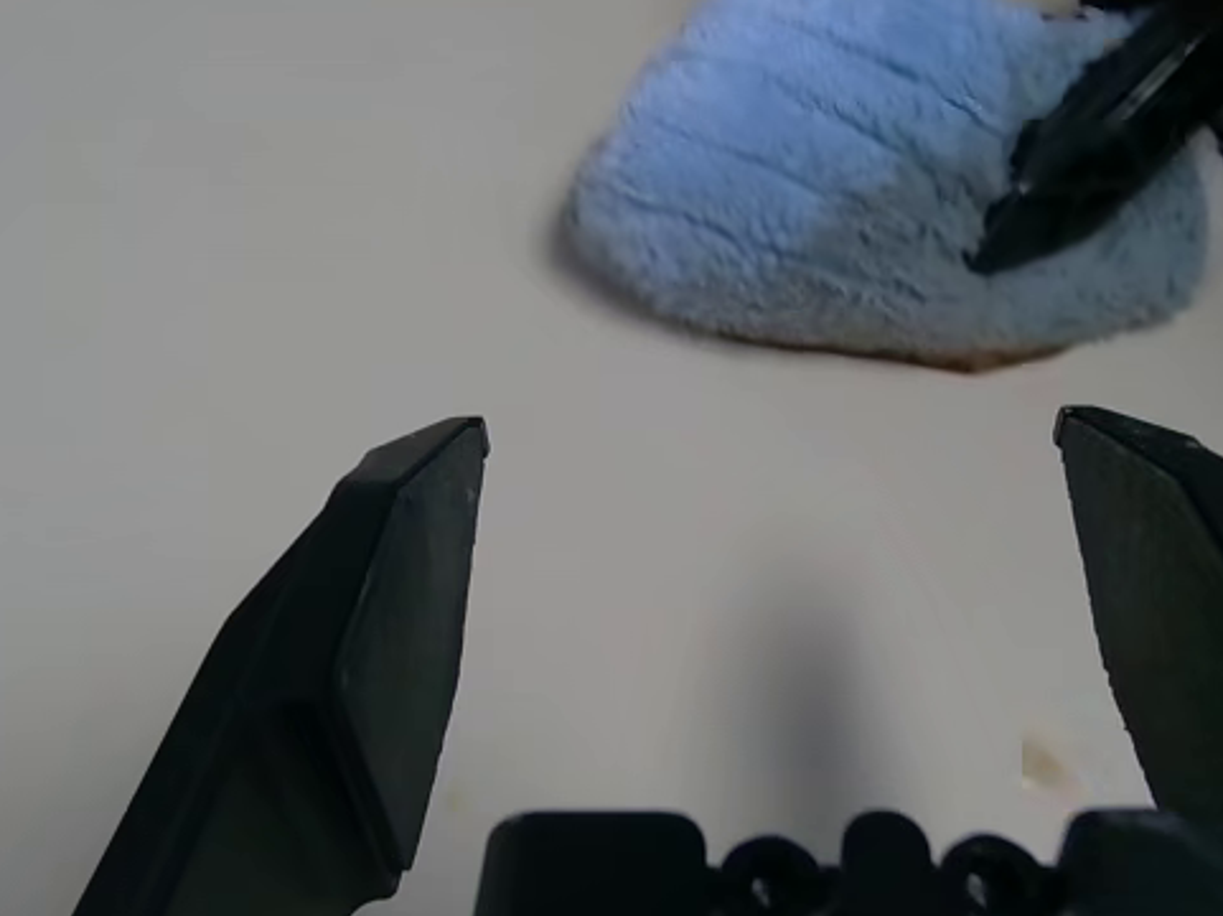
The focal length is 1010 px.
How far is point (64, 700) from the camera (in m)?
0.140
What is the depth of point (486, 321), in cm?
20.2
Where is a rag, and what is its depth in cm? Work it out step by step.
Pixel: (789, 187)
Edge pixels: (809, 347), (1032, 10)
Span in the image = √((1032 − 809)² + (347 − 10)²) = 404 px
Actual span ≈ 8.9 cm
Depth = focal length × actual span / span in the image = 1010 × 8.9 / 404 = 22.2 cm
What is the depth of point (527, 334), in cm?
20.3
